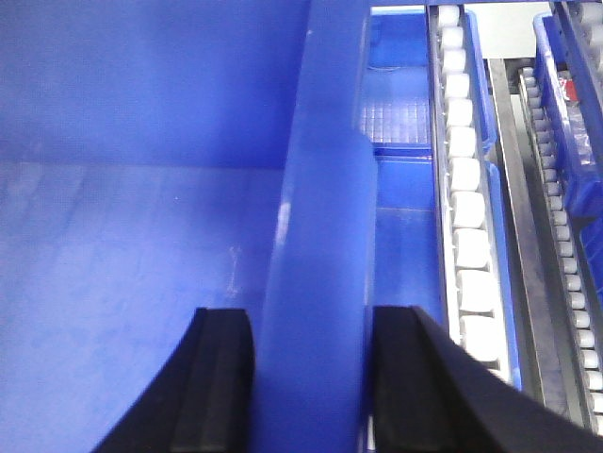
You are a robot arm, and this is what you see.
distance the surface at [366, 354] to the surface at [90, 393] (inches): 8.7
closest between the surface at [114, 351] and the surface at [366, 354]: surface at [366, 354]
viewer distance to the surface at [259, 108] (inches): 10.2
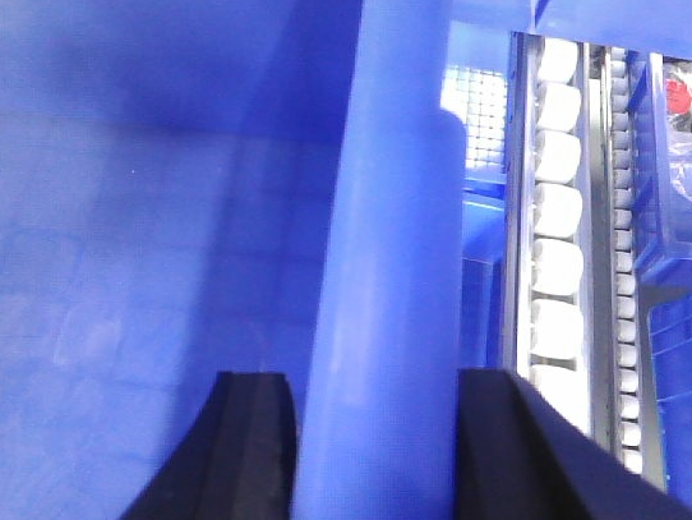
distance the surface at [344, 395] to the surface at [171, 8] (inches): 7.4
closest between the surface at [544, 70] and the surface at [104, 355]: surface at [104, 355]
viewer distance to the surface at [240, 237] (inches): 11.4
